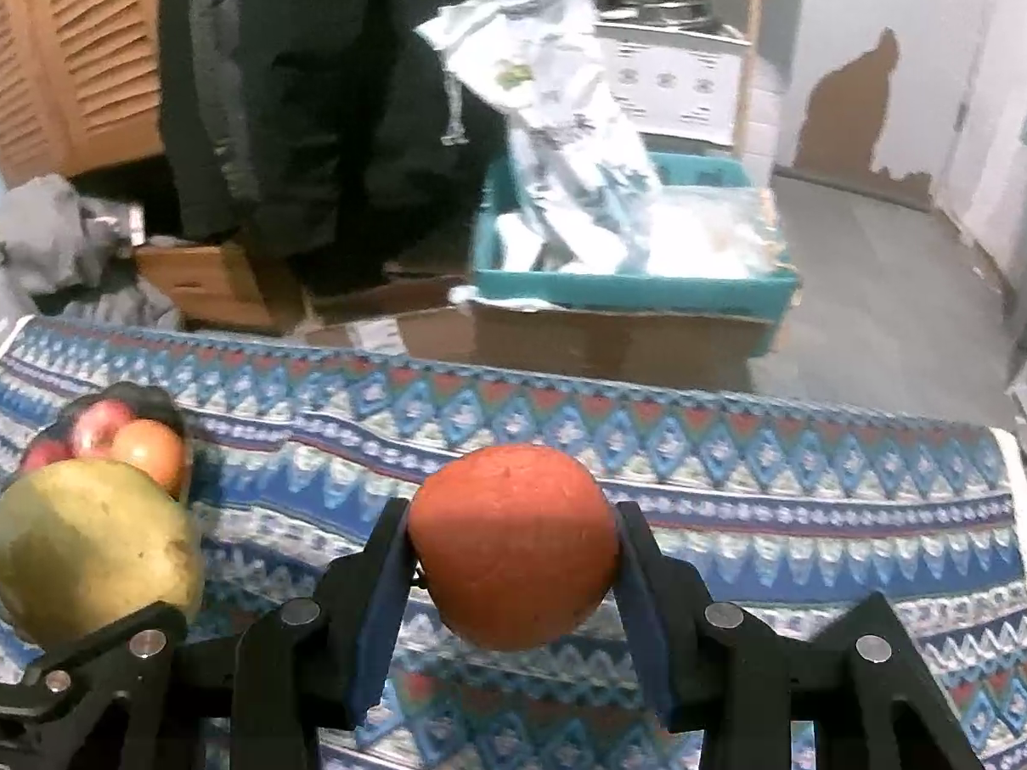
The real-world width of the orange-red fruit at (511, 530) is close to 40mm.
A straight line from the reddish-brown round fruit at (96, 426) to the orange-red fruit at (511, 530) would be 393mm long.
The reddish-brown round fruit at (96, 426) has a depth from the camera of 317mm.
